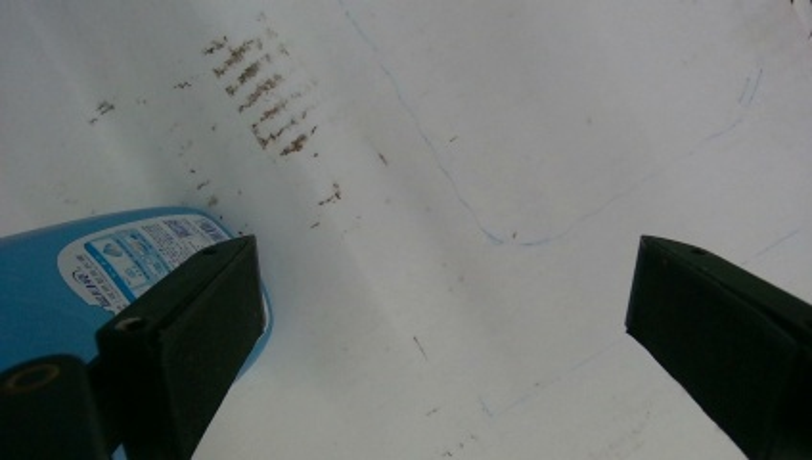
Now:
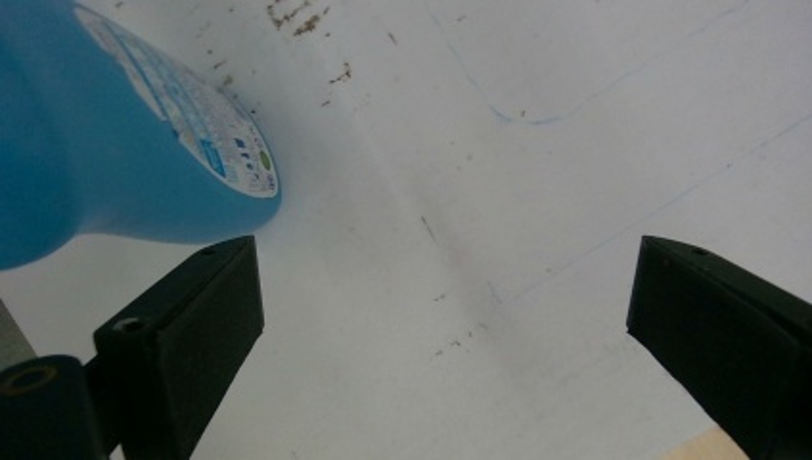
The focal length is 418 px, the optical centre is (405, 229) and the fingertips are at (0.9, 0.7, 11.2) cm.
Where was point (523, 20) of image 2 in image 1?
[516, 142]
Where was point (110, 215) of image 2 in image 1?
out of view
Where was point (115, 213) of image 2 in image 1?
out of view
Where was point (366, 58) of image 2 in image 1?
[357, 179]
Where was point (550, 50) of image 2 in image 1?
[542, 173]
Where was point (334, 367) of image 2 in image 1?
out of view
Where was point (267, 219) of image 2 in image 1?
[259, 351]
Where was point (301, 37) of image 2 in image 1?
[288, 157]
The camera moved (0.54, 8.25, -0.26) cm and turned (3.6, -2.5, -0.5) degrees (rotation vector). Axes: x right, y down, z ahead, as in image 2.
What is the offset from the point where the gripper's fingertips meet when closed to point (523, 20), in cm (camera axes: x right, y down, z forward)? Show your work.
Match in image 1: (516, 142)
Lens distortion: small
Corrected for the turn = (516, 142) rotated by (-3.6, 2.5, 0.5) degrees = (535, 169)
Disparity in y = 169 − 20 = 149 px
Pixels from centre = 169 − 229 = -60 px
Depth = (focal length × move down − pixels from centre × move ahead) / disparity = (418 × 8.25 − (-60) × (-0.26)) / 149 = (3448.5 − 15.6) / 149 = 3432.9 / 149 = 23.0 cm
Right of the camera = (x − centre x) × depth / focal length = (523 − 405) × 23.0 / 418 = 6.5 cm
Down from the camera = (y − centre y) × depth / focal length = (20 − 229) × 23.0 / 418 = -11.5 cm
Offset = (right, down, depth) − fingertips = (6.5, -11.5, 23.0) − (0.9, 0.7, 11.2) = (5.6, -12.2, 11.8) cm
Is that point where the fingertips would close? no
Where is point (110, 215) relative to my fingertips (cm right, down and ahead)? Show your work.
Match in image 1: out of view, so can't triangulate
Estimated depth ≈ 12.0 cm
Right of the camera = (x − centre x) × depth / focal length = (110 − 405) × 12.0 / 418 = -8.5 cm
Down from the camera = (y − centre y) × depth / focal length = (215 − 229) × 12.0 / 418 = -0.4 cm
Offset = (right, down, depth) − fingertips = (-8.5, -0.4, 12.0) − (0.9, 0.7, 11.2) = (-9.4, -1.1, 0.8) cm
Is that point where the fingertips would close? no
